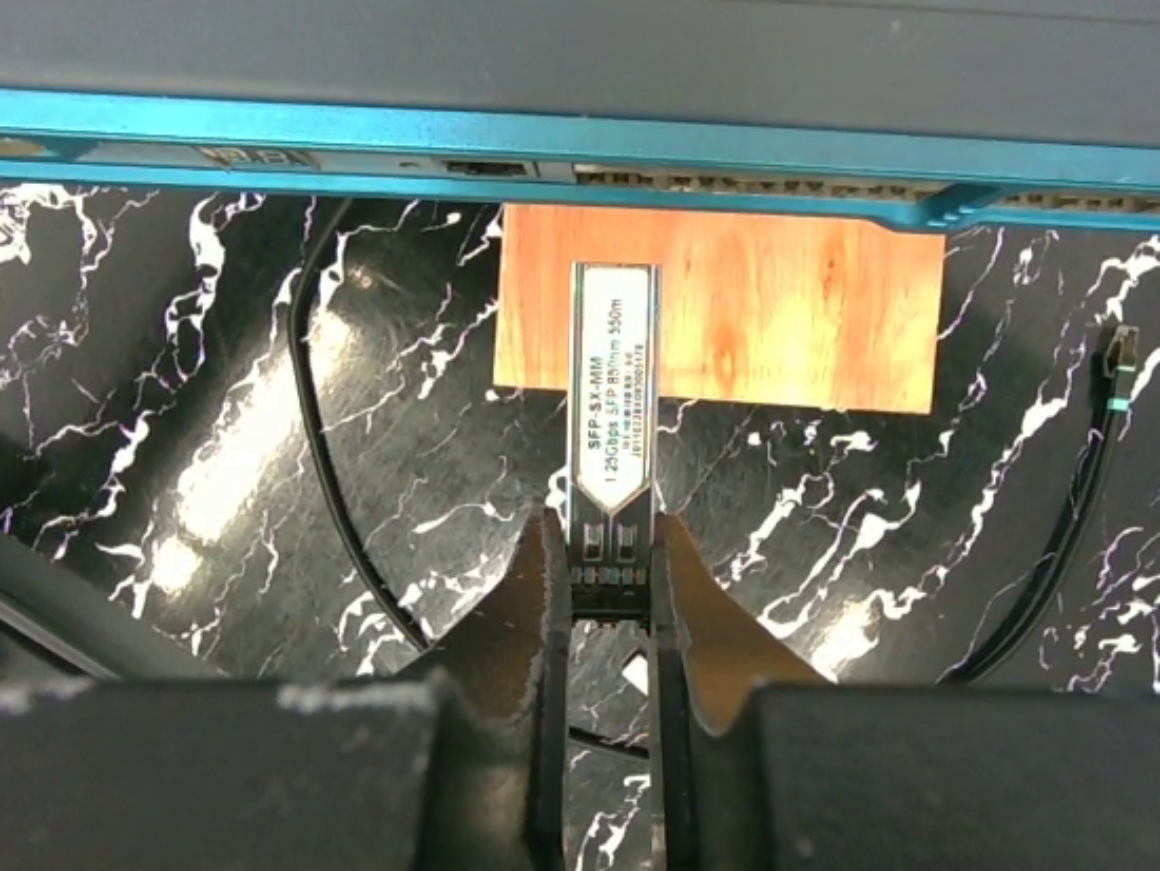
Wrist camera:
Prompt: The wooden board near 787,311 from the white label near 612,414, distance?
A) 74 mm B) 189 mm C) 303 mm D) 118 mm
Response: C) 303 mm

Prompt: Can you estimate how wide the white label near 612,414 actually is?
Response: 11 mm.

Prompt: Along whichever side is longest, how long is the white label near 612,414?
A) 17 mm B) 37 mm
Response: B) 37 mm

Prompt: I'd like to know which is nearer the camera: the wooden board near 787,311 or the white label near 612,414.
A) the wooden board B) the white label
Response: B) the white label

